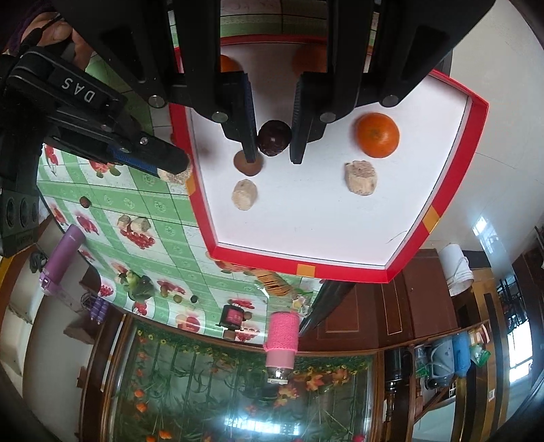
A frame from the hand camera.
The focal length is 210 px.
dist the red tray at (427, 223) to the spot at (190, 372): 1.528 m.
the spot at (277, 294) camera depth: 0.360 m.
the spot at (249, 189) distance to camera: 0.206 m.
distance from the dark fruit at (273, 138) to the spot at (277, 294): 0.317 m.
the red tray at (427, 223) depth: 0.183 m.
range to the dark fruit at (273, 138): 0.105 m.
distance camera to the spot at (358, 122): 0.145 m.
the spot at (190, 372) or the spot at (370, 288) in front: The spot at (190, 372).
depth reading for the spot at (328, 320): 1.196 m.
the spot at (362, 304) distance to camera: 1.254 m.
